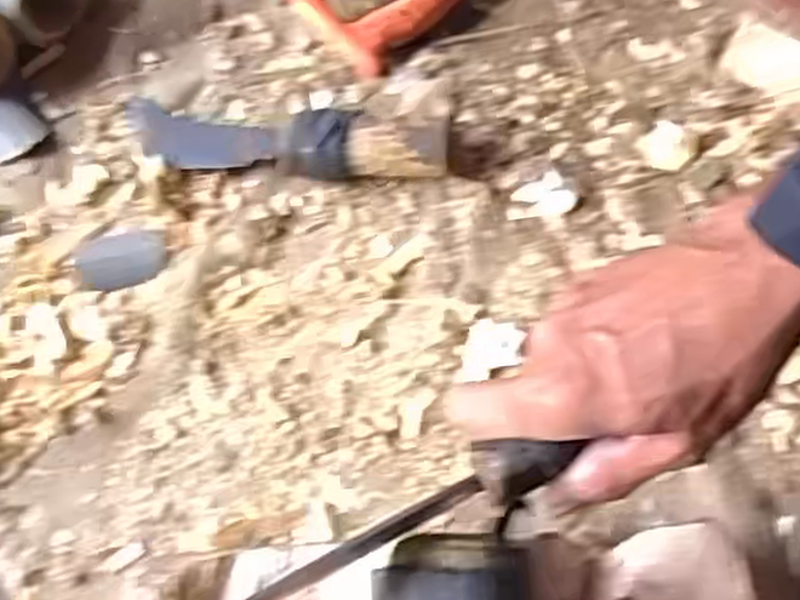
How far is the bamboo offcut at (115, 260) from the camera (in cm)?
60.4
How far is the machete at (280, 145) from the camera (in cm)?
62.6
